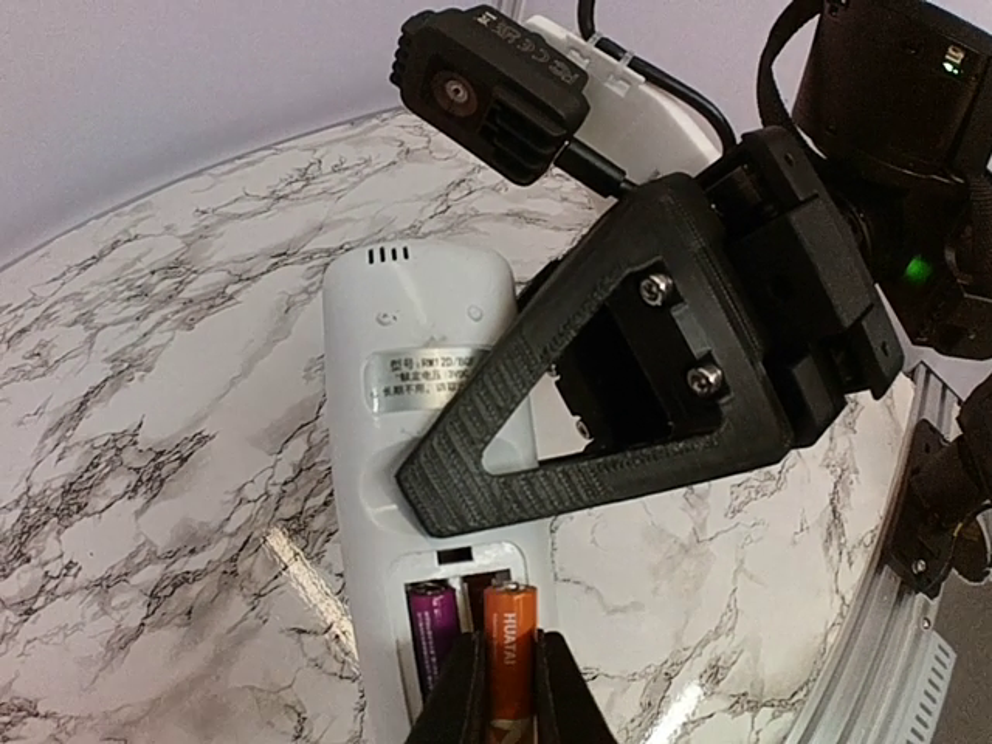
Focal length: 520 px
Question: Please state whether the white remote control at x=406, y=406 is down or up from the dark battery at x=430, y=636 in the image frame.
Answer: Up

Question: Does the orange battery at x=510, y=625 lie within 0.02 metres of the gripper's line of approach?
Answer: Yes

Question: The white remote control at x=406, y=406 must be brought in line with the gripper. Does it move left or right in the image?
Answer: Right

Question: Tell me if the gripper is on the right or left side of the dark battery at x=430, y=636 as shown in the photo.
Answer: Right

